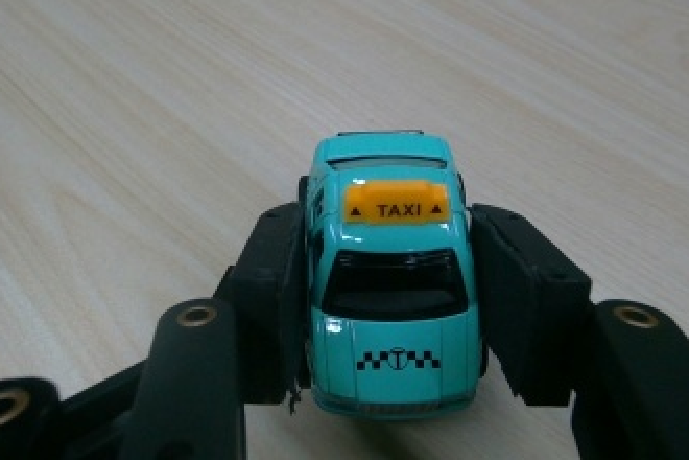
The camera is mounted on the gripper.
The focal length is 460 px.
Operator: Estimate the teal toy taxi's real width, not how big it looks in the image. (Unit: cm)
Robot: 2.8 centimeters
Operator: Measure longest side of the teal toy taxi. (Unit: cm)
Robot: 5.3 centimeters
